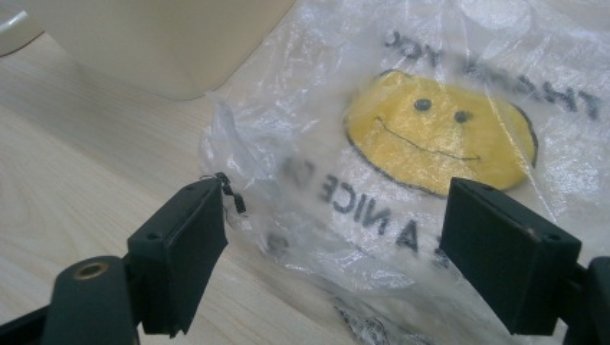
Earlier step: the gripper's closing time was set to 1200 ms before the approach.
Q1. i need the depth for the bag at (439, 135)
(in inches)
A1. 5.9

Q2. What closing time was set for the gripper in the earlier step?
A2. It was set to 1200 ms.

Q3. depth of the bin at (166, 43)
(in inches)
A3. 6.3

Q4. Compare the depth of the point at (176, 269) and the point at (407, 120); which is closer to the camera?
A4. point at (176, 269)

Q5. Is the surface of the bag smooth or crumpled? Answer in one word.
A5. Crumpled

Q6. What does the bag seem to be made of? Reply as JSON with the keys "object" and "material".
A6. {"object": "bag", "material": "plastic"}

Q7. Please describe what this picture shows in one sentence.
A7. A clear plastic bag printed with a yellow smiley face and dark lettering lies on a light wood-grain surface beside a pale container, with dark gripper jaws in the foreground.

